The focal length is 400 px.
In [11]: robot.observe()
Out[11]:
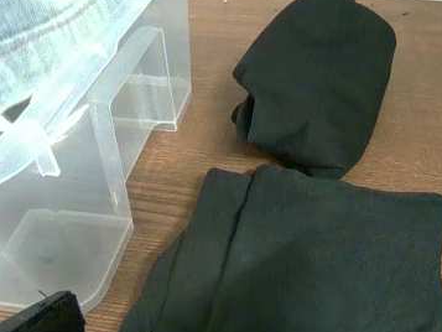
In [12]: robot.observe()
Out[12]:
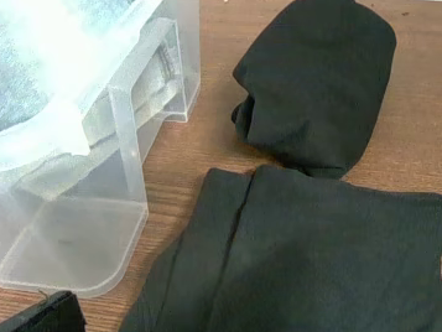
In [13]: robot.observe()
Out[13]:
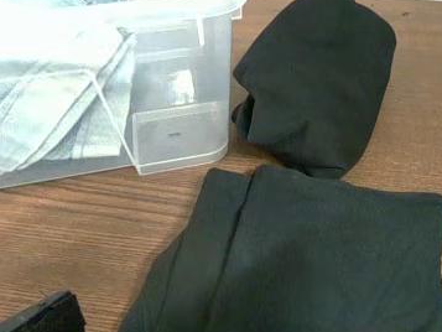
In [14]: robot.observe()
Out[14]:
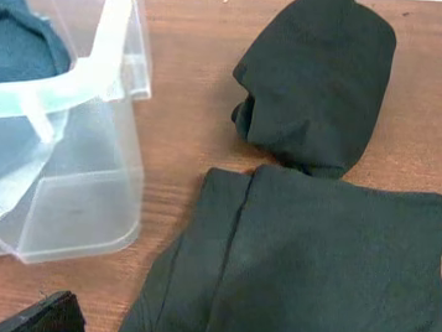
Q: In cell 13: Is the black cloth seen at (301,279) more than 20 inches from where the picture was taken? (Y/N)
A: N
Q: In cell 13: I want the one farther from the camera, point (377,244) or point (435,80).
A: point (435,80)
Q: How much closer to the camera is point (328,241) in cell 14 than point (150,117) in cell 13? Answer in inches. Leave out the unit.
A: 1.8
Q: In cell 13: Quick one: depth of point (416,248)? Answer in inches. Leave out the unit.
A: 9.0
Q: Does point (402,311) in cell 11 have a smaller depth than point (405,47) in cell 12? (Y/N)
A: Y
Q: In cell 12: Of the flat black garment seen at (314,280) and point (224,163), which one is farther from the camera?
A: point (224,163)
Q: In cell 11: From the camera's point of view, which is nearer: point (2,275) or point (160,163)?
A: point (2,275)
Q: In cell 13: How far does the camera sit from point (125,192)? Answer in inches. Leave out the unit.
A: 12.2
